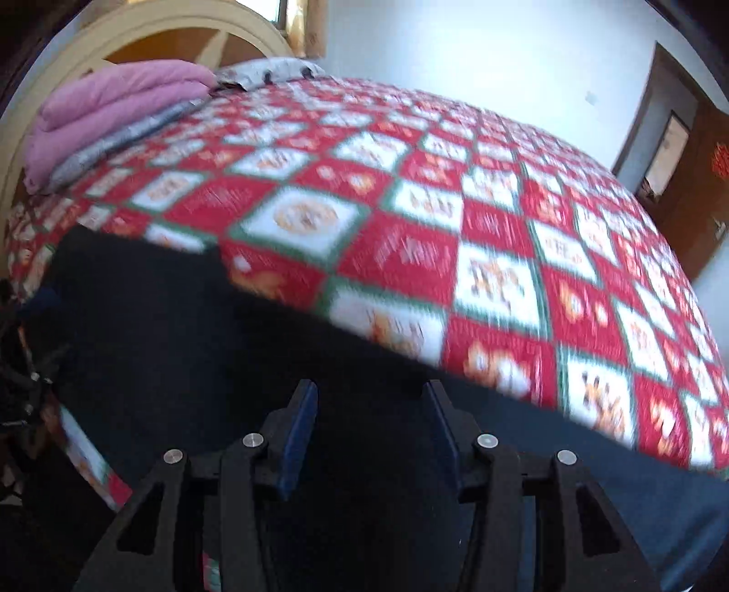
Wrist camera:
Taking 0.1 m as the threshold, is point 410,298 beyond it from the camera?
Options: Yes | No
Yes
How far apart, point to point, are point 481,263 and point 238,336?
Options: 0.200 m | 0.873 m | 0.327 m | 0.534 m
0.200 m
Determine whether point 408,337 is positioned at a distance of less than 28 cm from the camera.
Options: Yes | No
Yes
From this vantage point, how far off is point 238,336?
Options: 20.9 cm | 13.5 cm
13.5 cm
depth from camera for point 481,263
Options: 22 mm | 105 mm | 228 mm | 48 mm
228 mm
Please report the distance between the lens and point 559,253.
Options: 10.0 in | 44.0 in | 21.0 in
10.0 in
